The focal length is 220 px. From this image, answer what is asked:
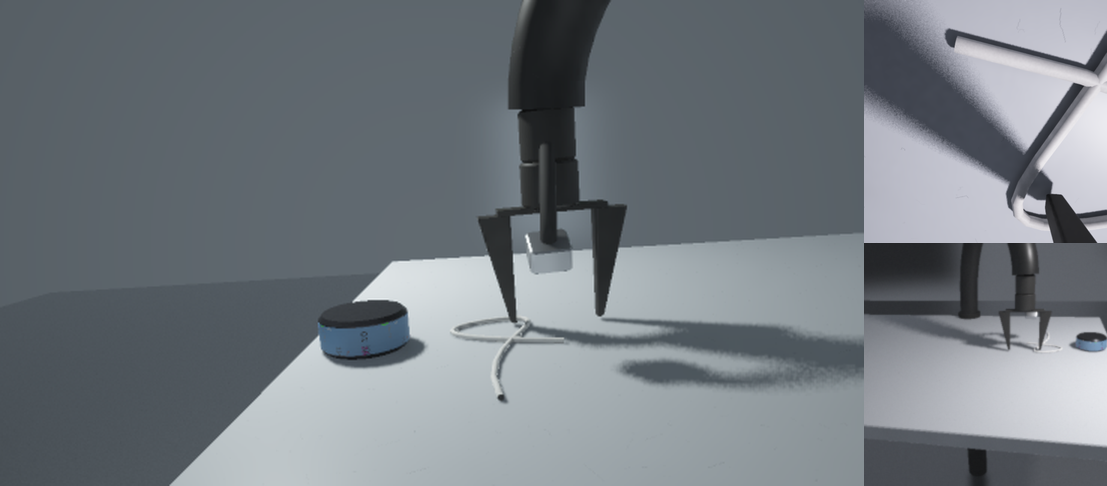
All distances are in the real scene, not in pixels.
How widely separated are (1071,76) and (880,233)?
0.385 ft

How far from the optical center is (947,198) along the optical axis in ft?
0.334

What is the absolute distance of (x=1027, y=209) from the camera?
0.338 feet

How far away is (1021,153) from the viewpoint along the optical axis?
0.089 metres

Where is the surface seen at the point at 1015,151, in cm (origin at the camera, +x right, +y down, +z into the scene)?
(1.2, 1.2, 8.8)

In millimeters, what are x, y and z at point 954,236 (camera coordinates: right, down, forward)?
(-16, 59, 114)

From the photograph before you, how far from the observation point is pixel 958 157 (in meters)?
0.091

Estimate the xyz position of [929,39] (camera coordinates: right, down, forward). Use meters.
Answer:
(-0.018, -0.026, 0.070)

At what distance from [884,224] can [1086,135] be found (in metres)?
0.104

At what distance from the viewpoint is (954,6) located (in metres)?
0.066

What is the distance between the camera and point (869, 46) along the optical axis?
72 mm

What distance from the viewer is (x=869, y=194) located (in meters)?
0.102

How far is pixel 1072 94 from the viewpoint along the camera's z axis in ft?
0.252

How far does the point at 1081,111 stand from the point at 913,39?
5.9 cm

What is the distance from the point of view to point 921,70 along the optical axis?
0.246 feet
